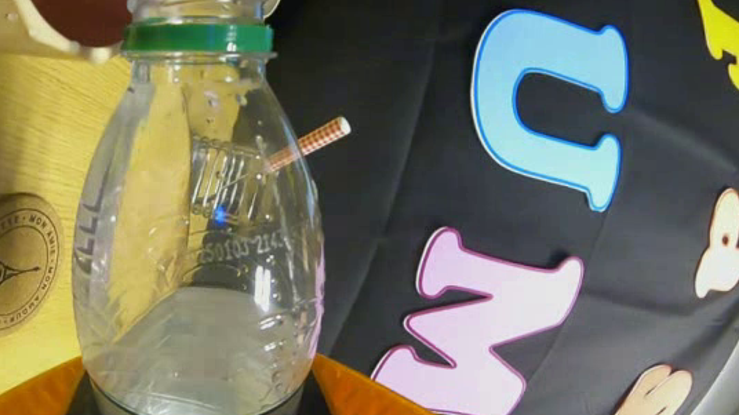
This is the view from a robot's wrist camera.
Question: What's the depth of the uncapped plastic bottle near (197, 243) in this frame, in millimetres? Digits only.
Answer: 88

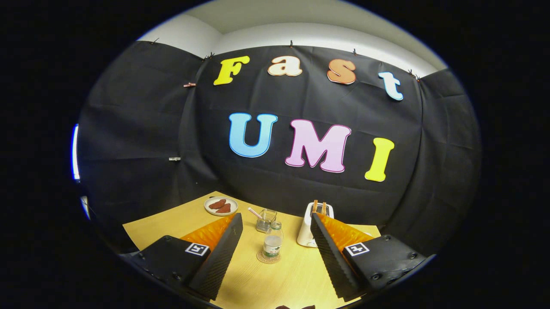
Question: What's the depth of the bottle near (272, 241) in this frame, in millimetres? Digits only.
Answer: 362

